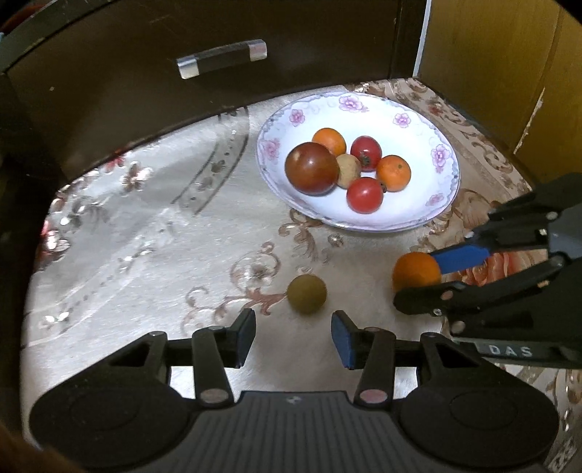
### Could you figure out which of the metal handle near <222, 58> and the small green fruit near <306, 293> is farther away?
The metal handle

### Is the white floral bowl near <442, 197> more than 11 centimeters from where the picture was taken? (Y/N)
Y

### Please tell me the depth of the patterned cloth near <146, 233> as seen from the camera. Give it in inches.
8.4 inches

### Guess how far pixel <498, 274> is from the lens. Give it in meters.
0.183 meters

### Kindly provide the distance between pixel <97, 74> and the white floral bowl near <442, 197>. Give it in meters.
0.335 meters

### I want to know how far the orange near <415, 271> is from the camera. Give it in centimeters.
14.6 centimeters

